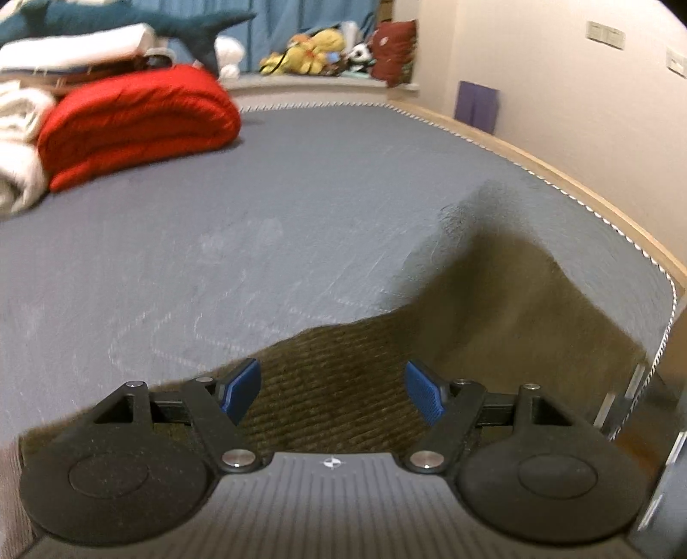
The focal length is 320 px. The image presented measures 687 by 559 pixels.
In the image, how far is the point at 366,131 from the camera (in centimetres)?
95.3

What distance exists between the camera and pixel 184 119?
65.1 cm

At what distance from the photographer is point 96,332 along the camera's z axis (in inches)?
11.55

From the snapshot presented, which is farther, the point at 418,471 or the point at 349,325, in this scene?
the point at 349,325

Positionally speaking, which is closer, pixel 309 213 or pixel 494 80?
pixel 309 213

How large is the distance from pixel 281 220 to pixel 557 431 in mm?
476

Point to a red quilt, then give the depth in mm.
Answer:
(138, 116), 577 mm

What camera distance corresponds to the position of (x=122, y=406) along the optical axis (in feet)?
0.25

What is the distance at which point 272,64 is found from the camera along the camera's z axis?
1.32 meters

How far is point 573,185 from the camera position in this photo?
0.70 metres

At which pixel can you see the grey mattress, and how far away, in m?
(258,224), 0.479 m

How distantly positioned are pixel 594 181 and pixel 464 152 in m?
0.61

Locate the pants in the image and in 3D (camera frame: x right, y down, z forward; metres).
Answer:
(344, 387), at (0.002, 0.072, 0.232)

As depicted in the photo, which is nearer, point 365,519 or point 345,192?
point 365,519

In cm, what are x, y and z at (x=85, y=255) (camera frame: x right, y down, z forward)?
(-41.2, -5.7, 39.4)

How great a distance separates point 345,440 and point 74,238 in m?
0.57

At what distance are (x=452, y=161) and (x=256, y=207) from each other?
56.0cm

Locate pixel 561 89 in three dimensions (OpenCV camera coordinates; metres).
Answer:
(0.909, -0.828, 0.883)

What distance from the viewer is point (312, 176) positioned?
2.068ft

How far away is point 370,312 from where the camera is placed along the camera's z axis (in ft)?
1.17
